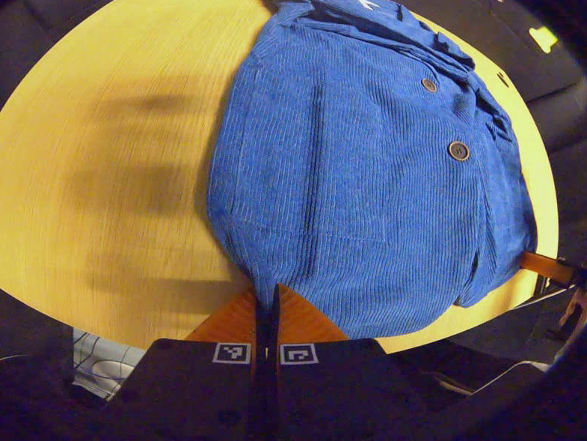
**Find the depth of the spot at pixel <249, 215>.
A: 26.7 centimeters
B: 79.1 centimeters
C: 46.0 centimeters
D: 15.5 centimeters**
D

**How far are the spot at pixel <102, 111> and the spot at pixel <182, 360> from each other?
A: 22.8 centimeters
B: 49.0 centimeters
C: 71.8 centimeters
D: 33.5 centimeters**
A

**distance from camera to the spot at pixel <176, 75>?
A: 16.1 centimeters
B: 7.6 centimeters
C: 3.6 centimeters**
A

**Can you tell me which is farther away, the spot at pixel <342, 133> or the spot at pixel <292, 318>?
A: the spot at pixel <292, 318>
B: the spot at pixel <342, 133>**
B

